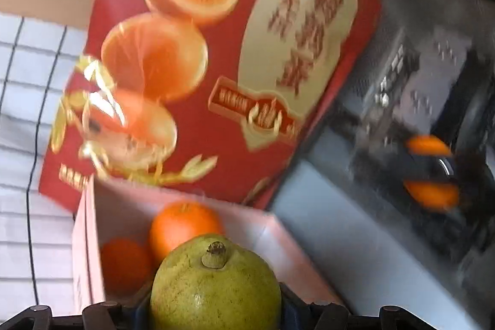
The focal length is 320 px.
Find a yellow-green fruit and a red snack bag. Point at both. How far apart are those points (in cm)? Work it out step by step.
Yellow-green fruit: pixel (215, 298), depth ~ 11.1 cm
Red snack bag: pixel (217, 34), depth ~ 23.2 cm
Gap in the image plane ~ 17.4 cm
Depth gap = 23.2 - 11.1 = 12.1 cm
Total distance = sqrt(gap in the image plane**2 + depth gap**2) = sqrt(17.4**2 + 12.1**2) = 21.2 cm
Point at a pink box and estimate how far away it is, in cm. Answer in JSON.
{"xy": [113, 207], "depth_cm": 25.7}
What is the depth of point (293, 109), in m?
0.29
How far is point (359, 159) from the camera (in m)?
0.37
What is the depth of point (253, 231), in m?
0.34
